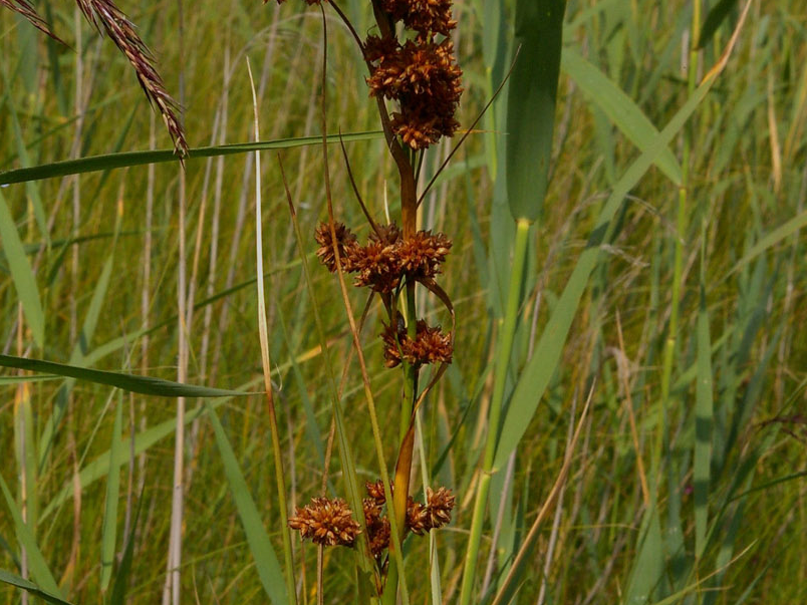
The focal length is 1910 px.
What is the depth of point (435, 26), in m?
0.65
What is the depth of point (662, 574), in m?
1.03
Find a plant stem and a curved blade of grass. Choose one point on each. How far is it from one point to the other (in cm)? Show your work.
Plant stem: pixel (491, 437), depth ~ 84.8 cm
Curved blade of grass: pixel (577, 287), depth ~ 88.3 cm
Gap in the image plane ~ 8.1 cm
Depth gap = 88.3 - 84.8 = 3.5 cm
Total distance = sqrt(gap in the image plane**2 + depth gap**2) = sqrt(8.1**2 + 3.5**2) = 8.8 cm
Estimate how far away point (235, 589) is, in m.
1.13
